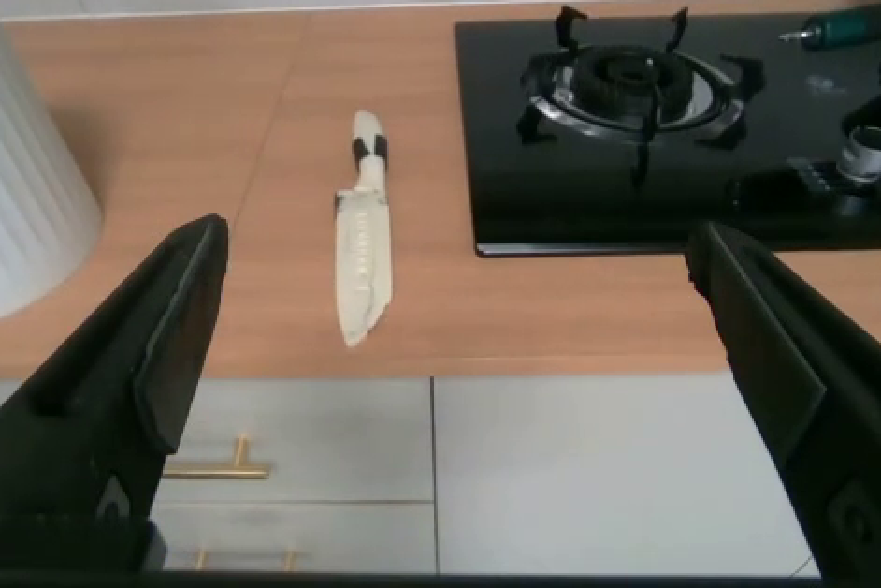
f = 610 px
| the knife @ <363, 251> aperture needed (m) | 0.040 |
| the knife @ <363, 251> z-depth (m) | 0.436 |
